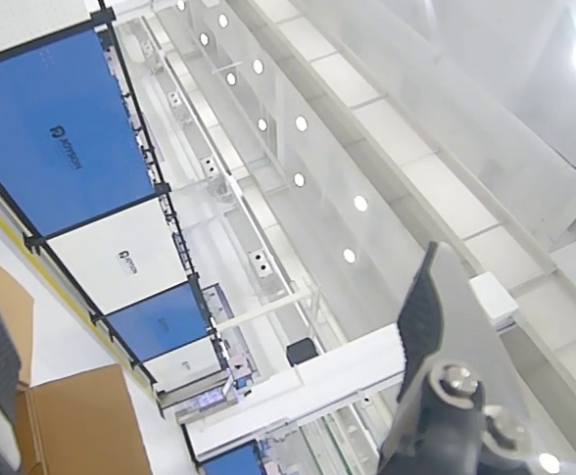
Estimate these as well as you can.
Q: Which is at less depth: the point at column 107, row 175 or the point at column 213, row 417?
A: The point at column 107, row 175, by the look of it.
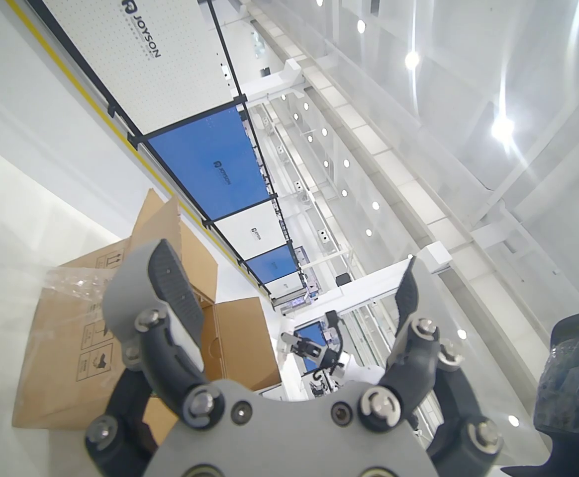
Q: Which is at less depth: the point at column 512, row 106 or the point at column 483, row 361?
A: The point at column 512, row 106, by the look of it.
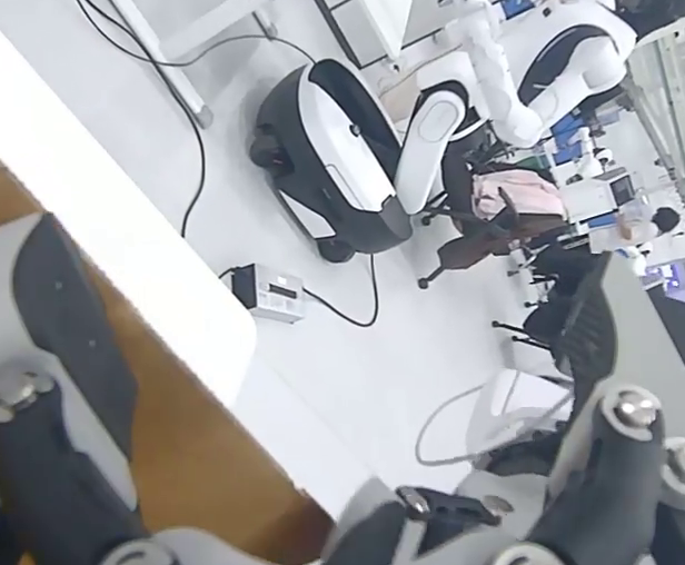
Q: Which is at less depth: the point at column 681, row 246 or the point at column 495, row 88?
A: The point at column 495, row 88, by the look of it.
